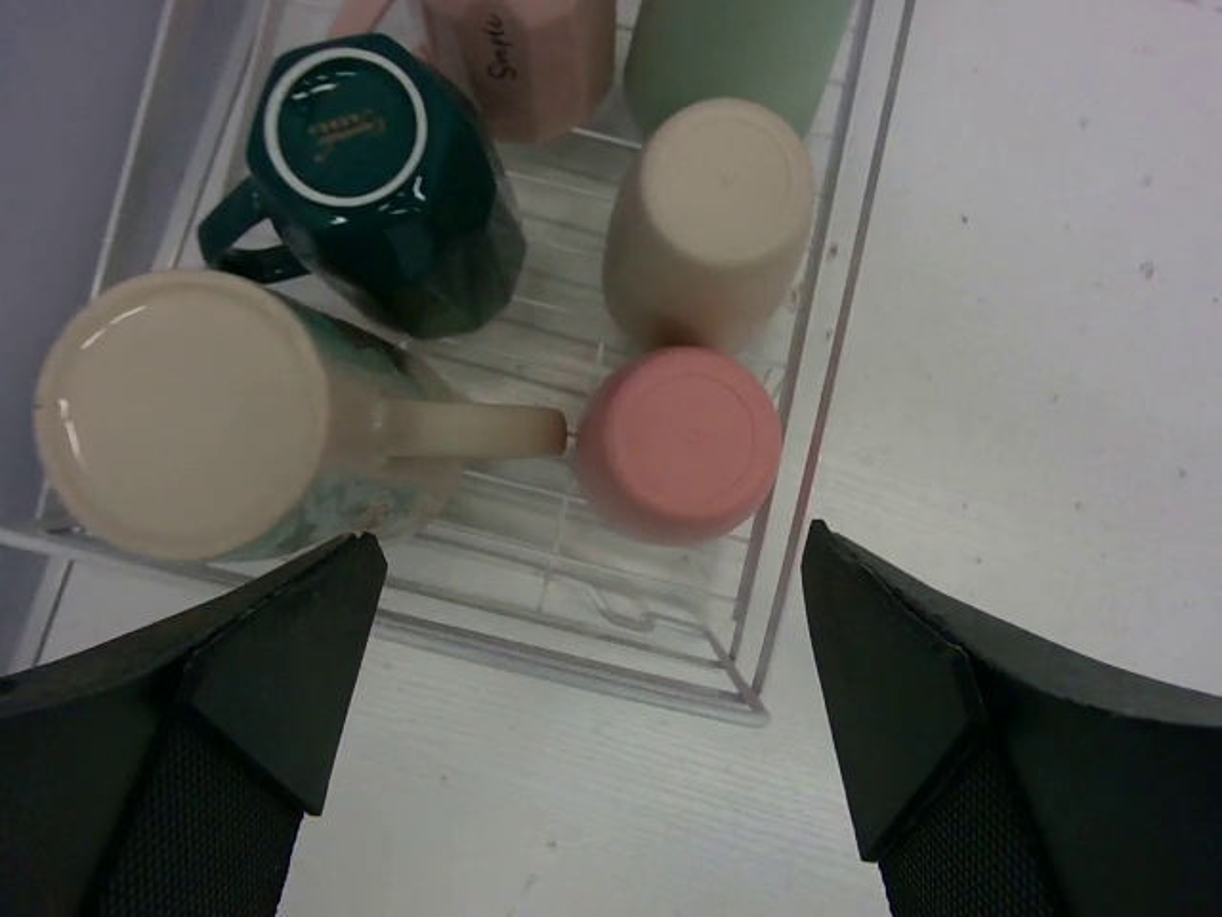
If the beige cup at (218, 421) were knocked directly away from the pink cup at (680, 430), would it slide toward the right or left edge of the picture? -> left
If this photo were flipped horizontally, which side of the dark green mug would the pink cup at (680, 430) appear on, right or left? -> left
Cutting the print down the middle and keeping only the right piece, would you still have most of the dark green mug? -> no
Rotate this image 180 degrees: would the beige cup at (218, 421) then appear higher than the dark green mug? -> yes
